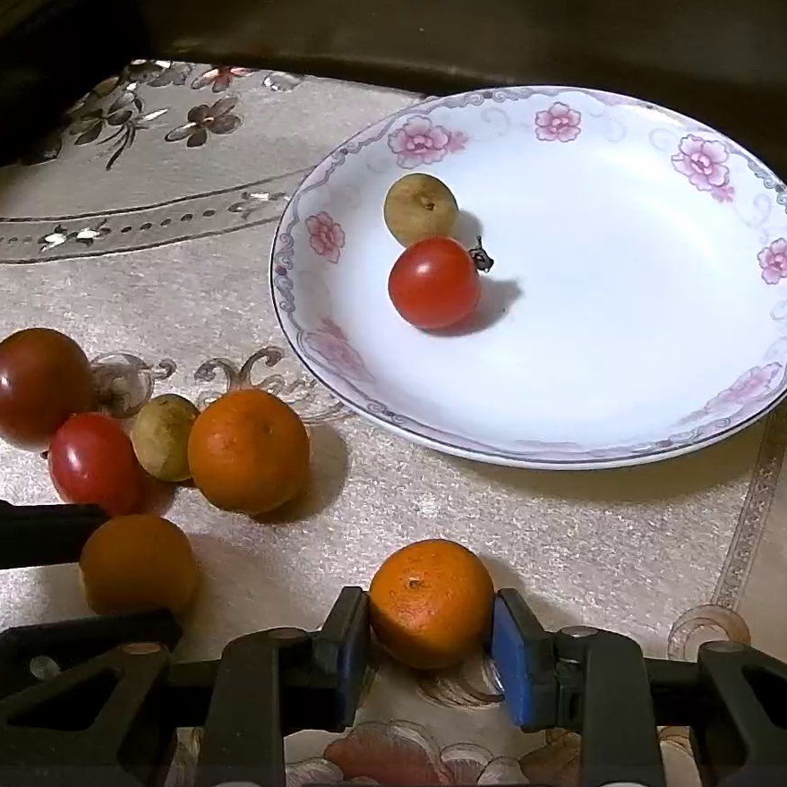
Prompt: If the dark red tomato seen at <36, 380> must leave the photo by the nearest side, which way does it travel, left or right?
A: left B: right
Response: A

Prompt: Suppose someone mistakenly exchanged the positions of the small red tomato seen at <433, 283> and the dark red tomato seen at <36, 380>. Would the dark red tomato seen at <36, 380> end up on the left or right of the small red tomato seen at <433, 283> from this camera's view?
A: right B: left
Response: A

